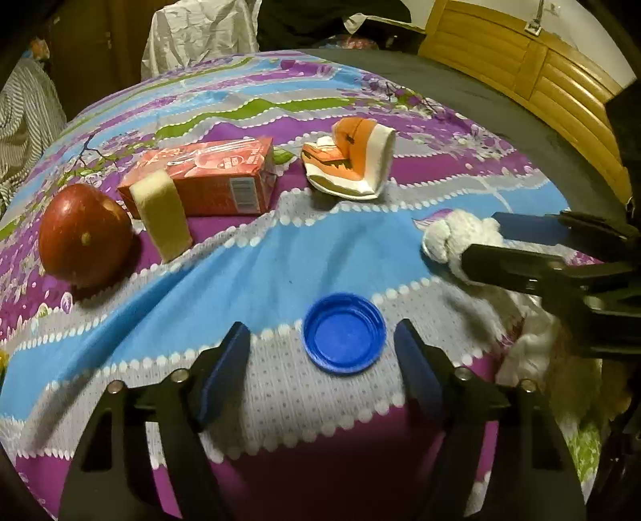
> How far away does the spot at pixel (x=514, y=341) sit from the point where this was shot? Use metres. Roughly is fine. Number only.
0.11
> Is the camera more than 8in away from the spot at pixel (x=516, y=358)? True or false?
false
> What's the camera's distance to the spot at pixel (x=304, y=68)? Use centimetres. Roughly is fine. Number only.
43
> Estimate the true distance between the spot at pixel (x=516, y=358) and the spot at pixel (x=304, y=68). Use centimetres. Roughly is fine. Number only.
62
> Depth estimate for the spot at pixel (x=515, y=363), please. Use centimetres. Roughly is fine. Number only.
9
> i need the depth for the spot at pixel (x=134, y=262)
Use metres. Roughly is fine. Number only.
0.14
